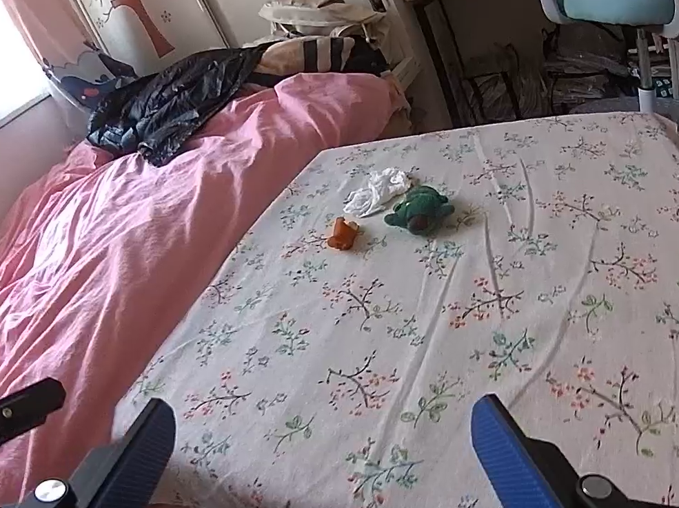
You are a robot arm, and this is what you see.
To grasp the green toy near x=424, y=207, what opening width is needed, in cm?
about 4.1 centimetres
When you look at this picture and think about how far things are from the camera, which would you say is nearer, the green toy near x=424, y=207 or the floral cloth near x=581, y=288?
the floral cloth
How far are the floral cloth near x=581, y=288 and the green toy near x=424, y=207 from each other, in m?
about 0.163 metres
